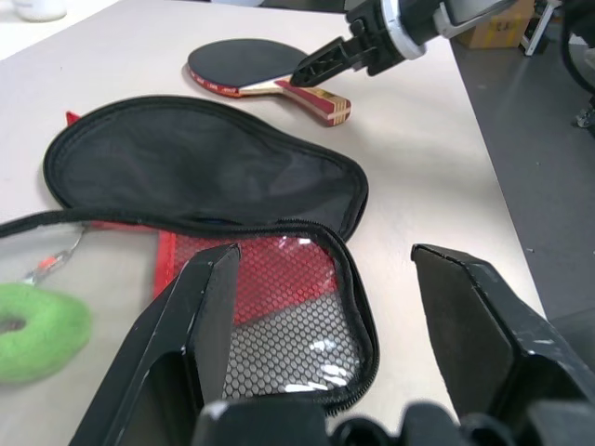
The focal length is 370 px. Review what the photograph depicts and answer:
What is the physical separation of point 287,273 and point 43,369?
0.13 meters

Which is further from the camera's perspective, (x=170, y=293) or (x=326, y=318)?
(x=326, y=318)

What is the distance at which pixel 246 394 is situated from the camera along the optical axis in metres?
0.17

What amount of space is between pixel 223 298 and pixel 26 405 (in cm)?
15.2

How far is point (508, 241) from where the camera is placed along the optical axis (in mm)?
262

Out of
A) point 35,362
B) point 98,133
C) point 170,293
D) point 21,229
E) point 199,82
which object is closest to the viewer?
point 170,293

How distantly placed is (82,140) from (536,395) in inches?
13.82

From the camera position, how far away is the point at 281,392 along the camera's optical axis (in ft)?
0.58

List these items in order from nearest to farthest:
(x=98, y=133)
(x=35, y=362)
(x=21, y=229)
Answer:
(x=35, y=362), (x=21, y=229), (x=98, y=133)

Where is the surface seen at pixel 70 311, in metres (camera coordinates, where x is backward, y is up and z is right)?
(-0.197, -0.047, -0.124)

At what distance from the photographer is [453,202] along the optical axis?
289mm

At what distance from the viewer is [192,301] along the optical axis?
68 millimetres

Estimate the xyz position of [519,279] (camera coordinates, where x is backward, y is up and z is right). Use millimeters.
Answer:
(-237, -36, 145)

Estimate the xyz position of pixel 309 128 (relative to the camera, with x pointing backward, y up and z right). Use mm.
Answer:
(-356, 94, 11)

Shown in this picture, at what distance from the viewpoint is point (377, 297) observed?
0.22 meters

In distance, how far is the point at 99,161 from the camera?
29.4cm

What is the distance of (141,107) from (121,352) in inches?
13.80

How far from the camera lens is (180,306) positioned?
6.7cm

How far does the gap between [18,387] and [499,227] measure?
1.019 ft

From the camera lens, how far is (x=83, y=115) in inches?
13.15

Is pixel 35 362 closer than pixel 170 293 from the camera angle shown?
No

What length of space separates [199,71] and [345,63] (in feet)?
0.60

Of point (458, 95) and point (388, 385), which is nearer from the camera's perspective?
point (388, 385)
